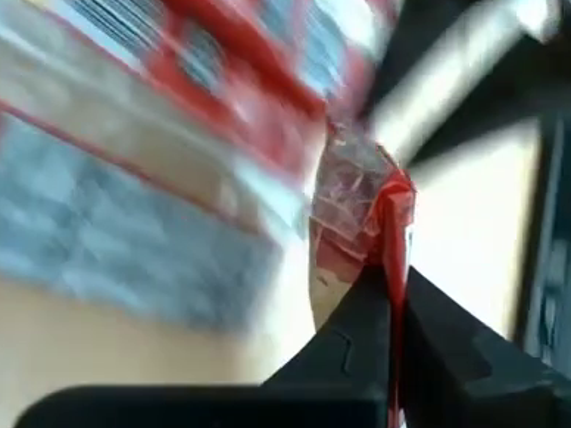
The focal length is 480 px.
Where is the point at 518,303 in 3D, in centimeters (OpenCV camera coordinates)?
(25.4, 9.8, 49.5)

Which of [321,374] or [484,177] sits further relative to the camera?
[484,177]

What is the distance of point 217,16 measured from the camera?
0.160 m

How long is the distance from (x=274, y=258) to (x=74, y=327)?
3.02 inches

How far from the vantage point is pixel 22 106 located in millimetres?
123

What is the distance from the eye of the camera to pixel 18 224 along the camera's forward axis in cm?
12.7

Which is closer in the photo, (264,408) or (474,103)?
(264,408)

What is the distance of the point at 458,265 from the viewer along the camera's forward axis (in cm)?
35.7

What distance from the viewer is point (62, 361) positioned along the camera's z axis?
0.469 feet

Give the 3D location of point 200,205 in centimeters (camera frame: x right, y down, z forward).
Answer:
(-2.7, -0.3, 16.4)

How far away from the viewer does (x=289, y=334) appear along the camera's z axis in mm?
213

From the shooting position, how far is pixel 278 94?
185 mm

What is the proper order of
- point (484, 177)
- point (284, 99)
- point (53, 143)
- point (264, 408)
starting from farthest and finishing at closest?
point (484, 177) → point (284, 99) → point (53, 143) → point (264, 408)

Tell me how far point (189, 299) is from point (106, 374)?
0.107 feet

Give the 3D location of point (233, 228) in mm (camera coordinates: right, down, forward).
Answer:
(-18, 5, 176)

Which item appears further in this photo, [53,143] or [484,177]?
[484,177]

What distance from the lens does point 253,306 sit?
0.193m

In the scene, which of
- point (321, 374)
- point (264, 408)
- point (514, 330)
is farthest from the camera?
point (514, 330)

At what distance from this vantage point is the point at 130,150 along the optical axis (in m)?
0.144

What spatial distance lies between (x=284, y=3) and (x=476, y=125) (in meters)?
0.086

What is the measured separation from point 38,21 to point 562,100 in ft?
0.493

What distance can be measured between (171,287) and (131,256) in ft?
0.062

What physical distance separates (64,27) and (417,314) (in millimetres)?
112
